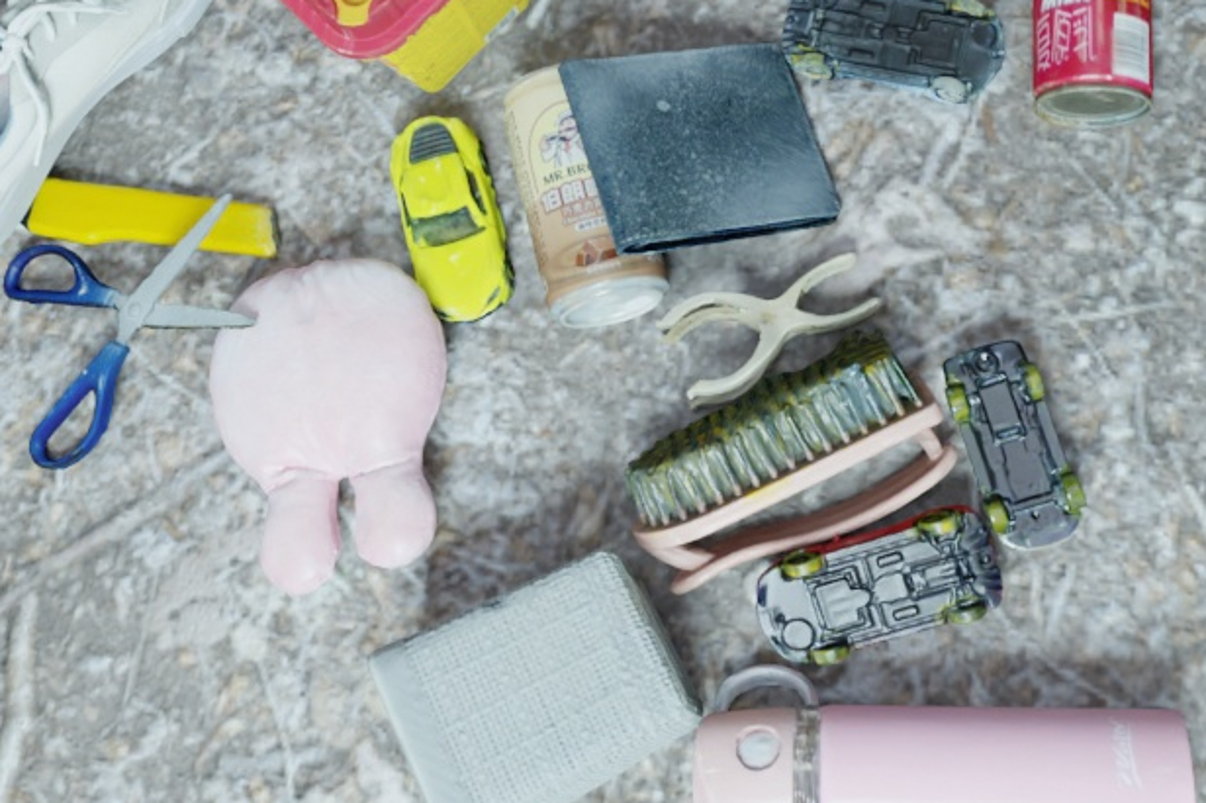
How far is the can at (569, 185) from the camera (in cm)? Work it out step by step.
Edges: (509, 88), (637, 320)
True span ≈ 12.5 cm
Span in the image = √((637 - 509)² + (320 - 88)²) = 265 px
Focal length ≈ 1800 px
Depth = focal length × true span / span in the image = 1800 × 12.5 / 265 = 84.9 cm
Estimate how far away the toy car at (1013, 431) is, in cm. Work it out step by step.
Edges: (980, 346), (1046, 546)
True span ≈ 9.2 cm
Span in the image = √((1046 - 980)² + (546 - 346)²) = 211 px
Depth = focal length × true span / span in the image = 1800 × 9.2 / 211 = 78.5 cm
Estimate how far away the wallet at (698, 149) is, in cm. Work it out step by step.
Edges: (587, 164), (814, 128)
True span ≈ 10.7 cm
Span in the image = √((814 - 587)² + (164 - 128)²) = 230 px
Depth = focal length × true span / span in the image = 1800 × 10.7 / 230 = 83.7 cm
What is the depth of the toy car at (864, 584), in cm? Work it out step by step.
Edges: (759, 625), (995, 551)
True span ≈ 10.7 cm
Span in the image = √((995 - 759)² + (625 - 551)²) = 247 px
Depth = focal length × true span / span in the image = 1800 × 10.7 / 247 = 78.0 cm
